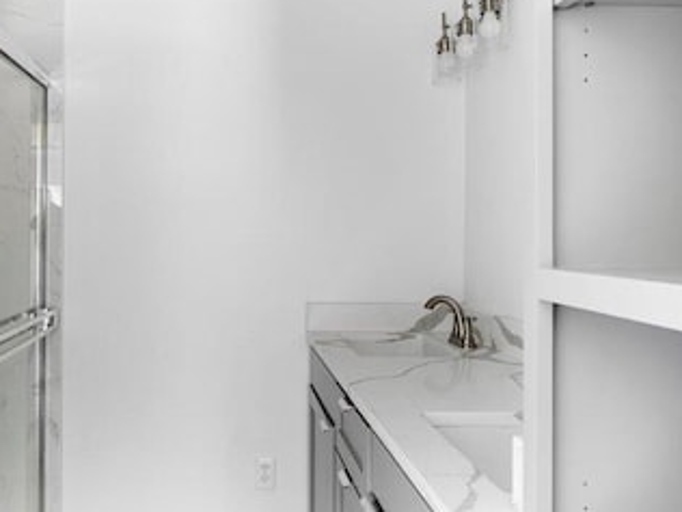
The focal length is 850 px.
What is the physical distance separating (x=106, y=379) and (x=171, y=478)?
0.44 m

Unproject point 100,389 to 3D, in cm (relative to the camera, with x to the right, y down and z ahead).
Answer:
(-90, 50, 309)

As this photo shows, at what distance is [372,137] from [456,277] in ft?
2.04

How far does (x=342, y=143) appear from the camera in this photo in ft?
10.5

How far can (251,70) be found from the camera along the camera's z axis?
3141 millimetres

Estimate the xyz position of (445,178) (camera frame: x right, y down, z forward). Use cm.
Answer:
(39, -30, 327)

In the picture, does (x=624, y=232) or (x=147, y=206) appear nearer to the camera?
(x=624, y=232)

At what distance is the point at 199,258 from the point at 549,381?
217 centimetres

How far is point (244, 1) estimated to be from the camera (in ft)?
10.3

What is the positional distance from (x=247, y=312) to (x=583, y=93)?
2175 millimetres

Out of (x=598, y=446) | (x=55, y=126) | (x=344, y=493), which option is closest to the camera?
(x=598, y=446)

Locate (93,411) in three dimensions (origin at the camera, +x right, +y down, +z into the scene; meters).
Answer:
(-0.92, 0.58, 3.08)

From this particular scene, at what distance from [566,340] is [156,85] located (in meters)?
2.31

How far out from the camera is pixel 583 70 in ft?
3.77

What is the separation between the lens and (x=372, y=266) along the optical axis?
3241mm

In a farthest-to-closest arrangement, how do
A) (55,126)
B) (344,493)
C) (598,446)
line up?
1. (55,126)
2. (344,493)
3. (598,446)

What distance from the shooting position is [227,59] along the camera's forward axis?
3.13m

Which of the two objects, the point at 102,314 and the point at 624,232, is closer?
the point at 624,232

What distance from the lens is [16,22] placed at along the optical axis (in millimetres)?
3004

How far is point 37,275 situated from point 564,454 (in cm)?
225

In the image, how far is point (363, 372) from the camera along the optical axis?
242cm

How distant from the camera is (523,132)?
2.74 m
